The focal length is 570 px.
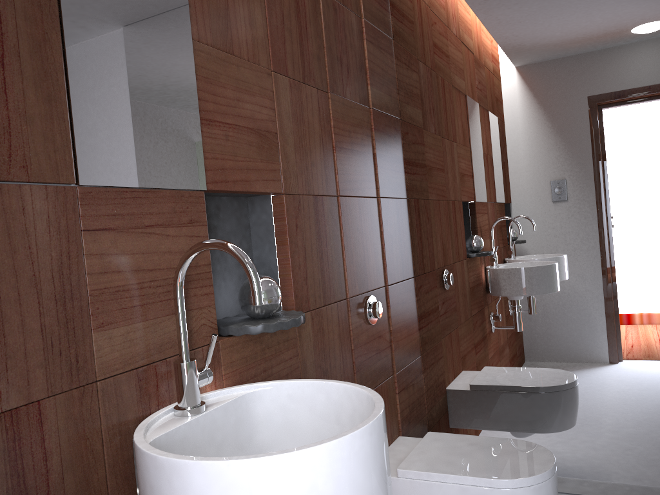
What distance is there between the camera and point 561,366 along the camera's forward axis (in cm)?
207

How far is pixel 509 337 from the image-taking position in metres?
2.15

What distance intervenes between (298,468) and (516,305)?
155 centimetres

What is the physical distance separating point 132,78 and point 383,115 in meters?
1.24

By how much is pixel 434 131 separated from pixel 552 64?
1.56 feet

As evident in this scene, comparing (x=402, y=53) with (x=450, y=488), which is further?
(x=402, y=53)

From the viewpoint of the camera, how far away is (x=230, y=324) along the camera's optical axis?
128 centimetres

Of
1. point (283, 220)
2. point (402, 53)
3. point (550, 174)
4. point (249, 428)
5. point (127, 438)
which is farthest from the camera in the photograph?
point (402, 53)

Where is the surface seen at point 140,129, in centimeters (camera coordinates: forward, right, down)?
(104, -35, -22)

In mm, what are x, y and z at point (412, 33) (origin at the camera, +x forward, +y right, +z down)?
(2249, 323, -843)

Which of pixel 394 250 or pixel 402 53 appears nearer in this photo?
pixel 394 250

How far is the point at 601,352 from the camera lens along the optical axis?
2.01 m

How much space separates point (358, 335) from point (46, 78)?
1192 millimetres

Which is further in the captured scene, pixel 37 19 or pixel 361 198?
pixel 361 198

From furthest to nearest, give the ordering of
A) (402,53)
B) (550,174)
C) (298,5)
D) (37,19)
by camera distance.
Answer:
1. (402,53)
2. (550,174)
3. (298,5)
4. (37,19)

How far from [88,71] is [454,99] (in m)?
1.55

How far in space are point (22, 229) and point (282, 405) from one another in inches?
23.4

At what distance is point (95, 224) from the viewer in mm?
944

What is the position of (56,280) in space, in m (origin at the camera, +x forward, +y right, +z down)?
(0.87, -0.42, 0.05)

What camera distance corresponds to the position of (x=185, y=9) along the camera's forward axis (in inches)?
46.5

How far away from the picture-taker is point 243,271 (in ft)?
4.91

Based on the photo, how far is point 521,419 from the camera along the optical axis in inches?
84.6

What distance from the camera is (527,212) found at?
209 centimetres
